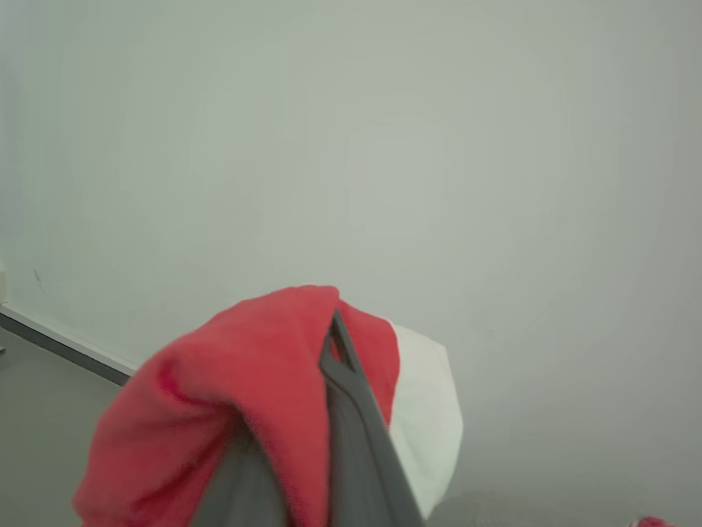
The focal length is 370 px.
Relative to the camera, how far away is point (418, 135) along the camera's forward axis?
0.545m

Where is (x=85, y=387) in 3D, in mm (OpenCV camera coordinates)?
(-590, 274, 726)

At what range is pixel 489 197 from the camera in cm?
54.4

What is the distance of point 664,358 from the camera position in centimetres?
54.3

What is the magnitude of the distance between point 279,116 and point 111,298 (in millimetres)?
517

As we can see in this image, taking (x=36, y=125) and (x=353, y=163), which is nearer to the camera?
(x=353, y=163)

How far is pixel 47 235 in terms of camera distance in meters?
0.715

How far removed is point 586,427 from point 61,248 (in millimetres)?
1054

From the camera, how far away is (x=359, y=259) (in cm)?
60.0

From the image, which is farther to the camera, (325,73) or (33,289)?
(33,289)

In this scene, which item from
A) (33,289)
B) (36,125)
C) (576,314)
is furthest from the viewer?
(33,289)

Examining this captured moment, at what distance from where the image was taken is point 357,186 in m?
0.576

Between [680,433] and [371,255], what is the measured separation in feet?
1.825

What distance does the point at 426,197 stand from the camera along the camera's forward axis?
560 mm

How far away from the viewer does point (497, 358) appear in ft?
1.944

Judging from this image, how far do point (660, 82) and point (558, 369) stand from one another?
407 mm

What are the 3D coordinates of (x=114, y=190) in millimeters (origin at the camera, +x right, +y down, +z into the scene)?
(-451, -141, 660)

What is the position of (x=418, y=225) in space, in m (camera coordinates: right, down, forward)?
(0.101, -0.057, 0.571)

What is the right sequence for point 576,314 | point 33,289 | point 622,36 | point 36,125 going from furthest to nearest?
point 33,289 > point 36,125 > point 576,314 > point 622,36

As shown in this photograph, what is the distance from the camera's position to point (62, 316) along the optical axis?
759mm

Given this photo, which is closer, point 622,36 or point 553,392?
point 622,36

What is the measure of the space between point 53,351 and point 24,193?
367 millimetres

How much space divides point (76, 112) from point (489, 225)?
750mm
